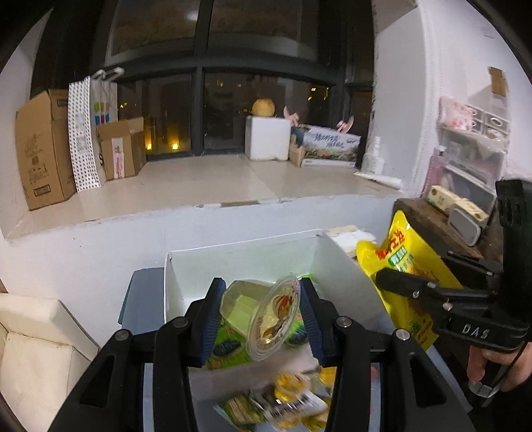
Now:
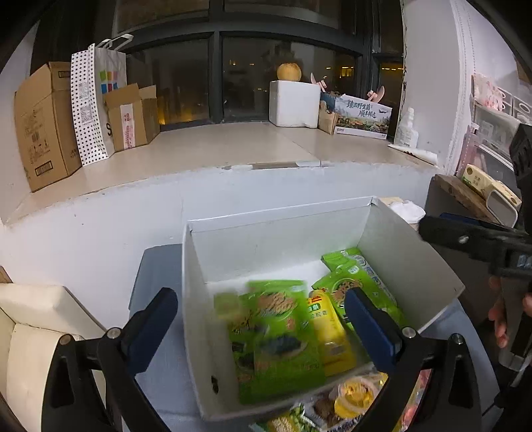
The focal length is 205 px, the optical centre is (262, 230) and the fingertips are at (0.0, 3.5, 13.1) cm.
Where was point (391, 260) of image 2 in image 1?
[335, 281]
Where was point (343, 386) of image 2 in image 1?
[278, 377]
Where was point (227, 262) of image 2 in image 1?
[199, 282]
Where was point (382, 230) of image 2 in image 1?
[327, 257]
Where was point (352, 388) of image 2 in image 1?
[286, 378]
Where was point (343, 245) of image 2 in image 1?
[297, 269]
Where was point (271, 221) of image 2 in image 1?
[234, 251]
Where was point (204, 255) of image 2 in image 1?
[181, 276]
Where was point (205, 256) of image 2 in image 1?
[183, 277]
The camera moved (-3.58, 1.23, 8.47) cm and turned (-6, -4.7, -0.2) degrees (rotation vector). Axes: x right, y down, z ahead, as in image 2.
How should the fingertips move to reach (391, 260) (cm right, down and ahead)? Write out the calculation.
In image 1: (335, 281)
Lens distortion: too large to triangulate
Depth: about 27.2 cm
Right of the camera: about 20.2 cm
Down from the camera: about 4.8 cm
From the fingertips = (right, down, depth) - fingertips = (20.2, 4.8, 27.2) - (0.0, 3.5, 13.1) = (20.2, 1.3, 14.1) cm
If I closed now, would that point be between the fingertips? no
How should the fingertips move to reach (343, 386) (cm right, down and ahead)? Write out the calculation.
In image 1: (278, 377)
Lens distortion: too large to triangulate
Depth: about 15.1 cm
Right of the camera: about 8.3 cm
Down from the camera: about 16.1 cm
From the fingertips = (right, down, depth) - fingertips = (8.3, 16.1, 15.1) - (0.0, 3.5, 13.1) = (8.3, 12.6, 2.0) cm
If I closed now, would that point be between the fingertips? no
